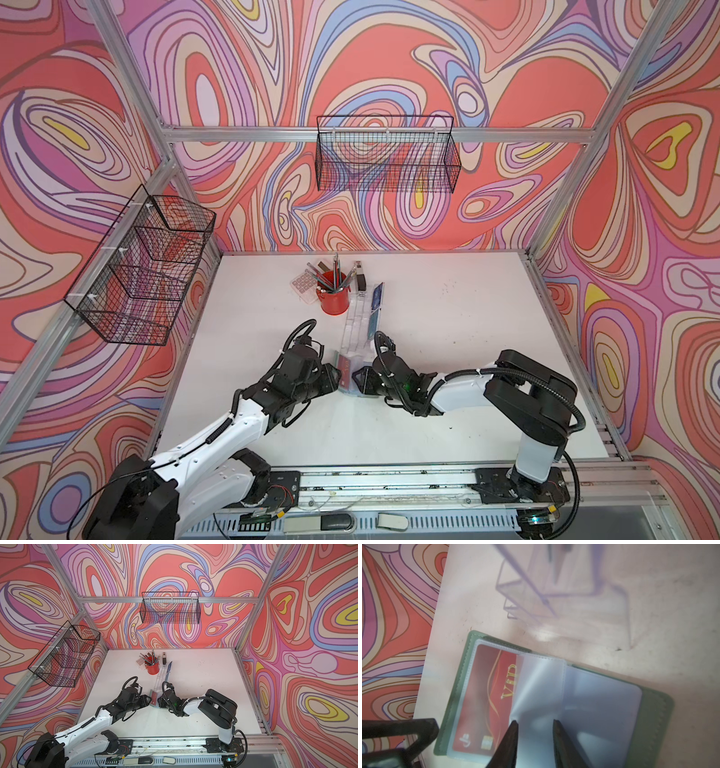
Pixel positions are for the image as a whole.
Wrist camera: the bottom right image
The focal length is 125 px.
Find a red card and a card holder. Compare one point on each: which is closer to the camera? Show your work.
Red card: at (486, 699), depth ≈ 10.7 cm
Card holder: at (652, 718), depth ≈ 7.0 cm
Comparison: 7.0 < 10.7
Answer: card holder
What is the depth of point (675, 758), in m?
0.064
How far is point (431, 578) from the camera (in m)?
0.447
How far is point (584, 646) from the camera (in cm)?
10.0
